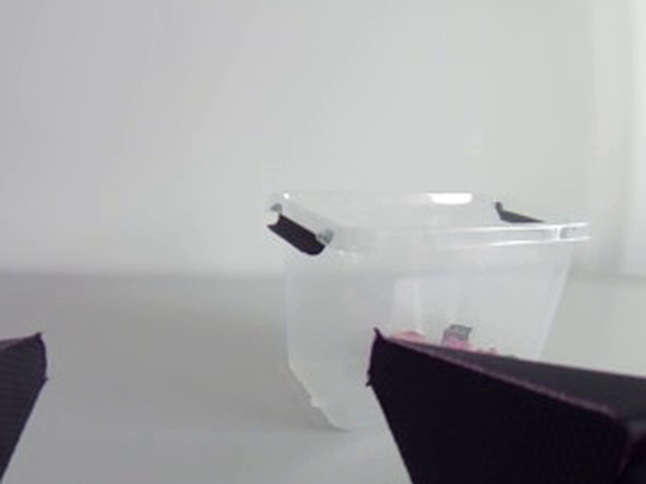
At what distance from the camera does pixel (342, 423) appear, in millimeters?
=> 424
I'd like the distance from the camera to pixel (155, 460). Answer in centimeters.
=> 35.1
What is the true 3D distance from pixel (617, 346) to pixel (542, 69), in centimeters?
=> 54.3
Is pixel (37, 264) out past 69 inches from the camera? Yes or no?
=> No
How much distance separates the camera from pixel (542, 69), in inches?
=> 35.3
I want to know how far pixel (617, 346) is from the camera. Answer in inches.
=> 23.9
